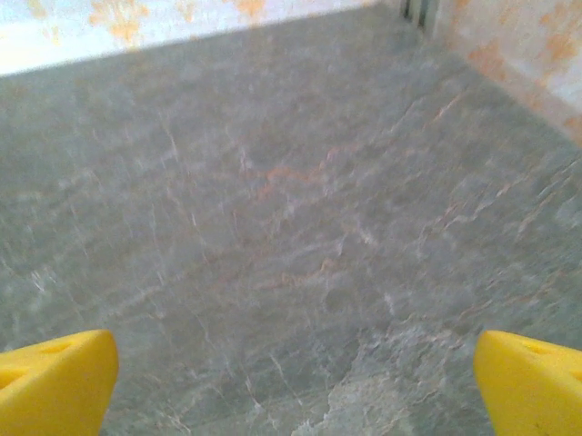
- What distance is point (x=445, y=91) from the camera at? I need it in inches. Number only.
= 11.8
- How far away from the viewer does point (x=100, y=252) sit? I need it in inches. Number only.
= 8.3
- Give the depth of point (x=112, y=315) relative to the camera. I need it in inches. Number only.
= 7.2
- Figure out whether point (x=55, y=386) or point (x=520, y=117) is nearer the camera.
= point (x=55, y=386)
